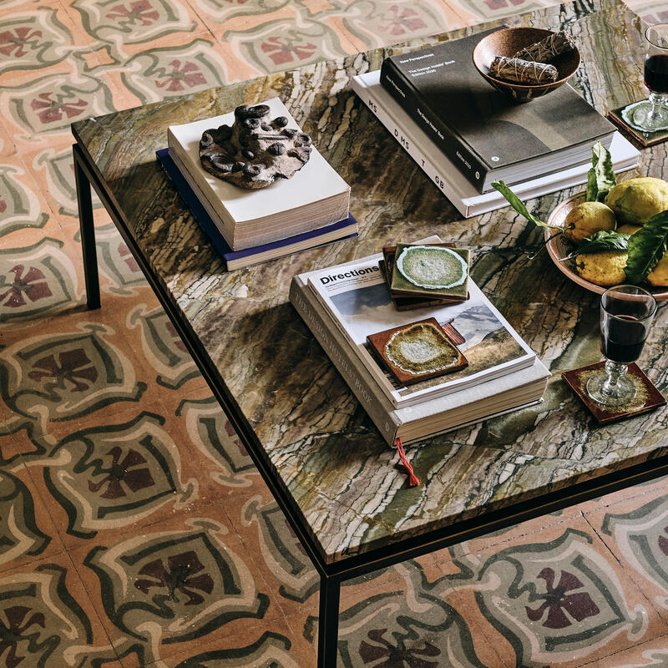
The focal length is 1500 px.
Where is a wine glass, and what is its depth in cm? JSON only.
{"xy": [620, 342], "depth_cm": 179.8}
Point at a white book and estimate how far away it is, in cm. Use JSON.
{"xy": [452, 173], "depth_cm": 213.0}
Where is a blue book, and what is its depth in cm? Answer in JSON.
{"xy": [257, 250], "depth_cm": 201.9}
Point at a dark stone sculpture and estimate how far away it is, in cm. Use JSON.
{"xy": [254, 149], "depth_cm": 205.4}
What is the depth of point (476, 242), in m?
2.064
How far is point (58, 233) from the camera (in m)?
2.646
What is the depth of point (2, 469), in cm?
226.1
